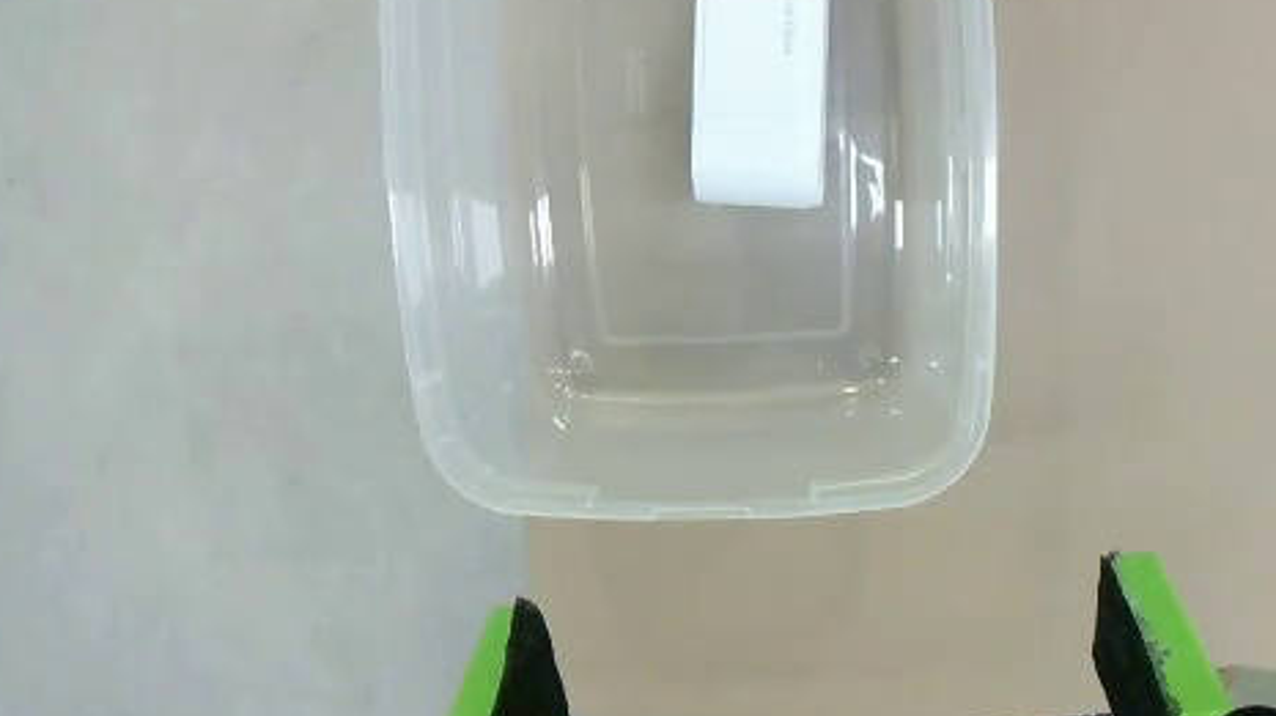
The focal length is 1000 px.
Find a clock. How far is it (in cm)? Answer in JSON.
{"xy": [764, 31], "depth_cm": 35.1}
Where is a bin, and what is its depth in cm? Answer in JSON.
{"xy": [692, 484], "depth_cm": 36.5}
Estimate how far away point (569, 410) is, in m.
0.44
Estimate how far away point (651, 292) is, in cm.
44.1
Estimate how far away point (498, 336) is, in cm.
40.7
